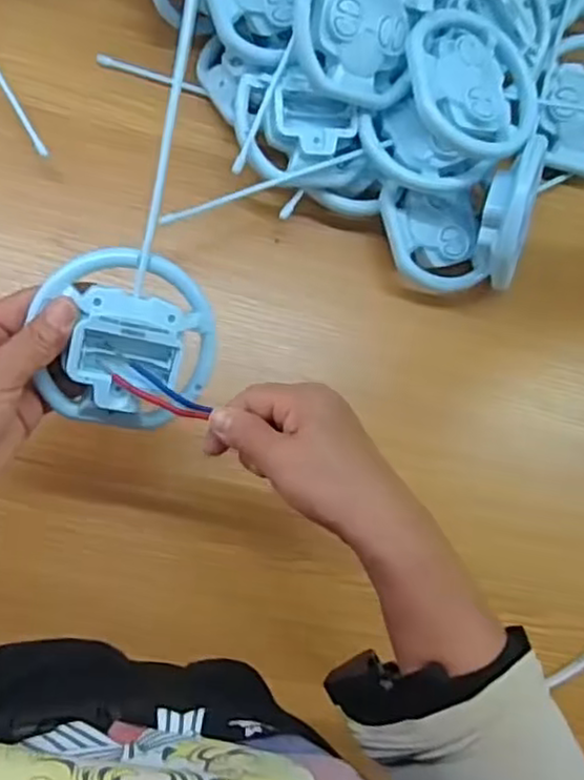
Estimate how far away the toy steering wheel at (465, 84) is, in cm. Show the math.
Endpoints: (472, 13), (472, 157)
Physical size ≈ 9.6 cm
Apparent size = 157 - 13 = 144 px
Focal length ≈ 720 px
Depth = focal length × physical size / apparent size = 720 × 9.6 / 144 = 48.0 cm
